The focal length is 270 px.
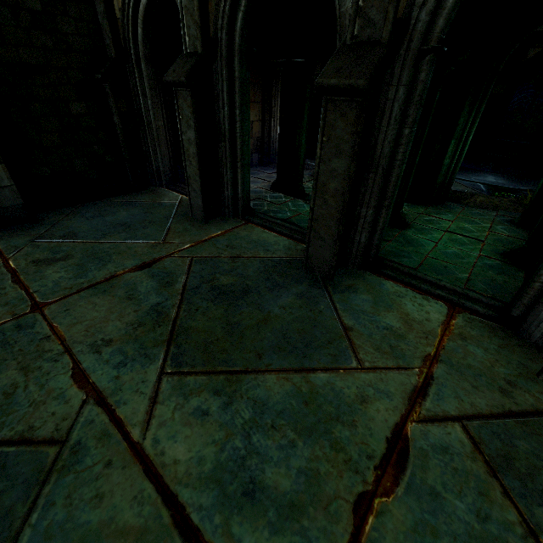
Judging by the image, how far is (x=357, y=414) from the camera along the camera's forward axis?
2.60 metres

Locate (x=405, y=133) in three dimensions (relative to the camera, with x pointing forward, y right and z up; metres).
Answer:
(3.59, 1.78, 1.82)

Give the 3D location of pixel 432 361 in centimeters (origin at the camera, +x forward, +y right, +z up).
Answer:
(317, 188, -105)

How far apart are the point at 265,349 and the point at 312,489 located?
139cm

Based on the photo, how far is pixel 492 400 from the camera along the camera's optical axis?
279 cm

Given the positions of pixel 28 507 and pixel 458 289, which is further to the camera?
pixel 458 289

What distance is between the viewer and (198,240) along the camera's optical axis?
17.8ft

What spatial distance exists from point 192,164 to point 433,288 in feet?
16.5

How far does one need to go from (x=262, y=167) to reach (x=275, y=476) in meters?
11.0

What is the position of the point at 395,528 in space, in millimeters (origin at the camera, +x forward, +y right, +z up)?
(1935, 886, -1829)

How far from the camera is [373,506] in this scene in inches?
80.0

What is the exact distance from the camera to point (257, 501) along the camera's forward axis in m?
2.03

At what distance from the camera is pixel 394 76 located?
3.27 metres

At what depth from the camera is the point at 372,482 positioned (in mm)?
2156

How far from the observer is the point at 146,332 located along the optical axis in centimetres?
336

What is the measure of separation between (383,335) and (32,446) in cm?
368

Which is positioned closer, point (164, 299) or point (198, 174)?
point (164, 299)

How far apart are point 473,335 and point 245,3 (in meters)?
5.97

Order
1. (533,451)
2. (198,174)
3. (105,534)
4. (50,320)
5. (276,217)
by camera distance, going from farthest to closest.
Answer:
(276,217) > (198,174) > (50,320) > (533,451) > (105,534)

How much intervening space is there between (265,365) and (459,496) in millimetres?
1908

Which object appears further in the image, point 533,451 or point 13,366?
point 13,366

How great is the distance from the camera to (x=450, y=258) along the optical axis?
18.3ft

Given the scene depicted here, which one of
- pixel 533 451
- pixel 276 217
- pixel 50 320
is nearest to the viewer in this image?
pixel 533 451
